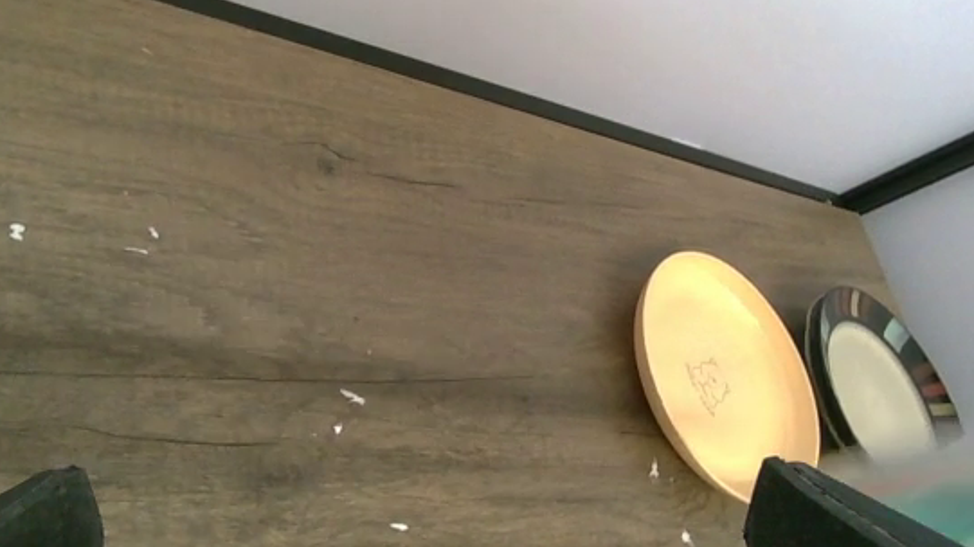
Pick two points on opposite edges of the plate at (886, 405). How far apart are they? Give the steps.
Real size: about 16.6 cm
Edges: (828, 291), (908, 452)
Size in pixels = sqrt((908 - 828)^2 + (452 - 291)^2) = 180 px
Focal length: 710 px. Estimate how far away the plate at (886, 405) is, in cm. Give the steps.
Distance = focal length * real size / size in pixels = 710 * 16.6 / 180 = 65.5 cm
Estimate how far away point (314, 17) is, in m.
0.502
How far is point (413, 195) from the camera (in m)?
0.466
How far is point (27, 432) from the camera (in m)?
0.290
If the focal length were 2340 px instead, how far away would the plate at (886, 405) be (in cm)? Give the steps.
Distance = focal length * real size / size in pixels = 2340 * 16.6 / 180 = 215.8 cm
